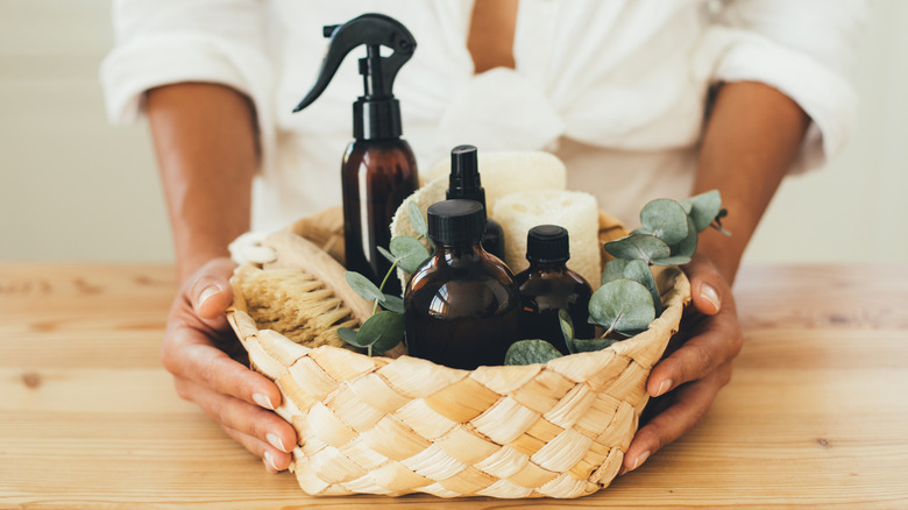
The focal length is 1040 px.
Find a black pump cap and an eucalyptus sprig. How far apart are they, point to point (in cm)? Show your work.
Black pump cap: at (371, 70), depth ≈ 63.2 cm
Eucalyptus sprig: at (633, 276), depth ≈ 60.3 cm
Offset in the image plane ≈ 19.9 cm
Depth offset = 63.2 − 60.3 = 2.9 cm
Straight-line distance = √(offset in the image plane² + depth offset²) = √(19.9² + 2.9²) = 20.1 cm
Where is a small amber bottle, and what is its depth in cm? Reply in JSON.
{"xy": [461, 294], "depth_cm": 54.4}
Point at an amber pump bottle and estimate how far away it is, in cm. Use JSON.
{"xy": [373, 140], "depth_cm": 63.8}
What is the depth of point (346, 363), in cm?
52.6
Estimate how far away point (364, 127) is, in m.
0.634
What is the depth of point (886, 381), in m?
0.705
